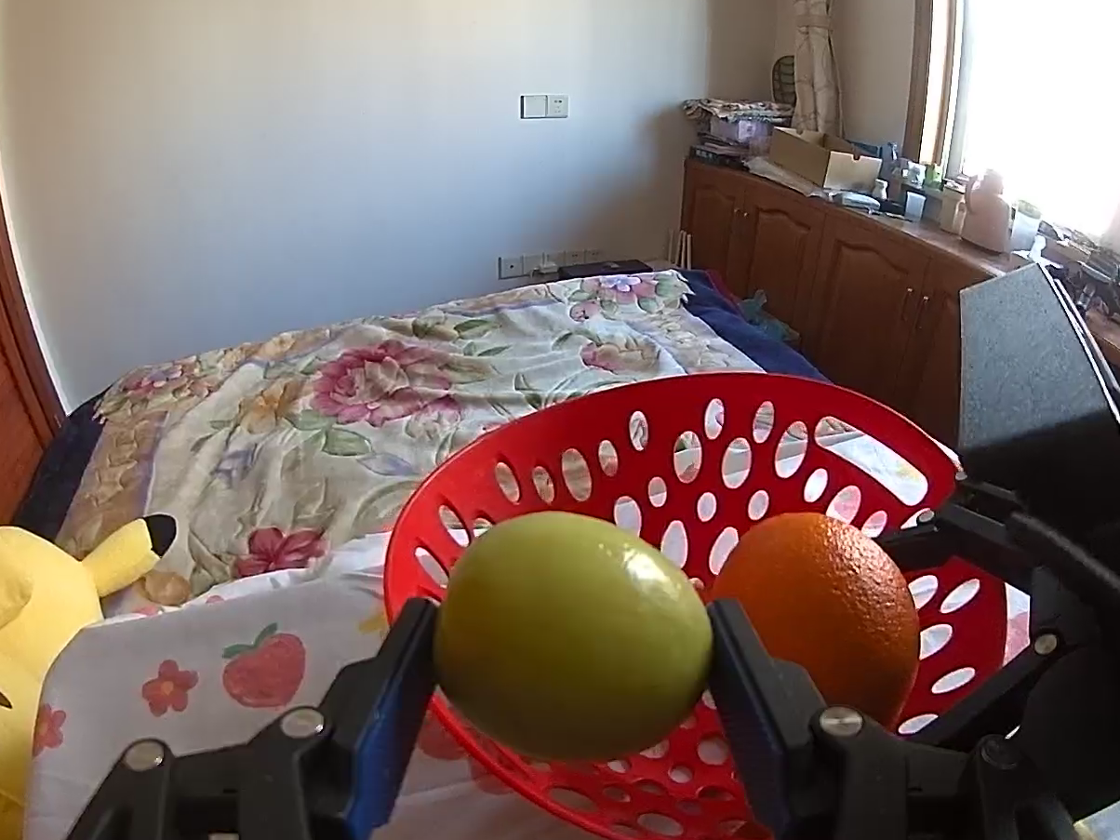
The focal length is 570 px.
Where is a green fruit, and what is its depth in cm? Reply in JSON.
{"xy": [572, 642], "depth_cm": 9.0}
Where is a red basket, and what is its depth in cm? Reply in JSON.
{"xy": [681, 461], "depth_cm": 31.0}
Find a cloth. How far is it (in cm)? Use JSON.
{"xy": [815, 7], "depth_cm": 136.4}
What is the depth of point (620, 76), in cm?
170.2
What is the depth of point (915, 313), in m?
1.285
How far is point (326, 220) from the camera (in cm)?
164.9
